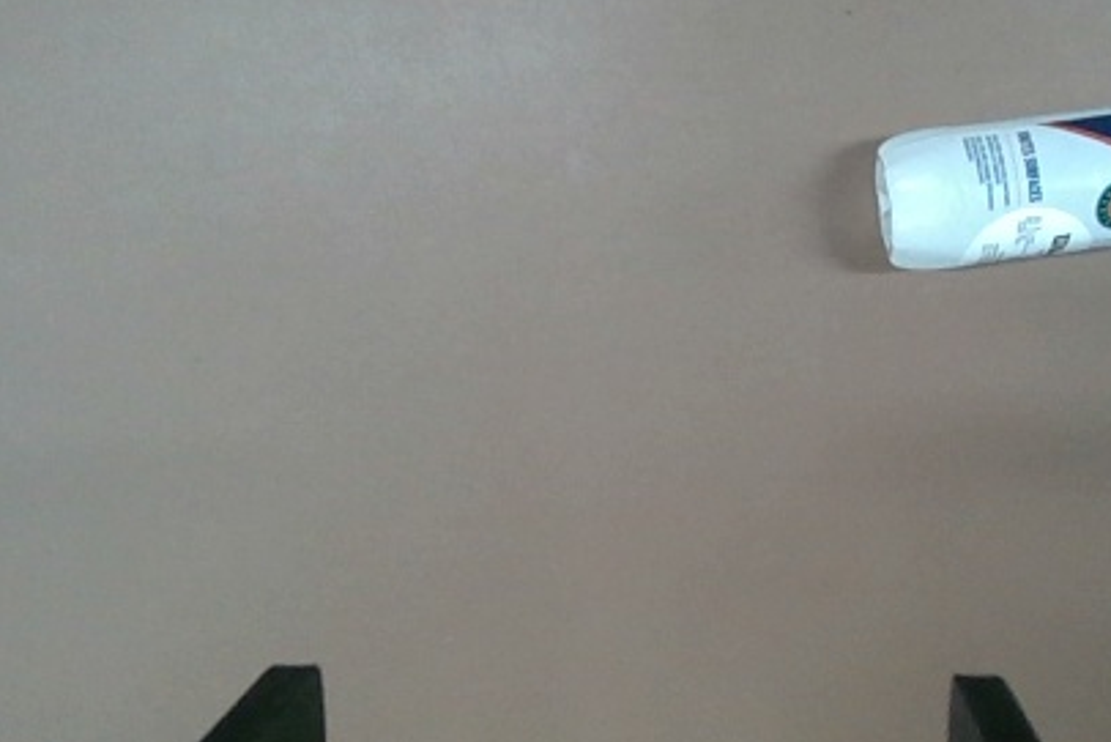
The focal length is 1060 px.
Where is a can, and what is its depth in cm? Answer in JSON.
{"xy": [1060, 184], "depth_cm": 53.5}
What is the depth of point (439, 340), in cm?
64.0
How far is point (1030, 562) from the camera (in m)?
0.645
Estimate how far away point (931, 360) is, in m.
0.627
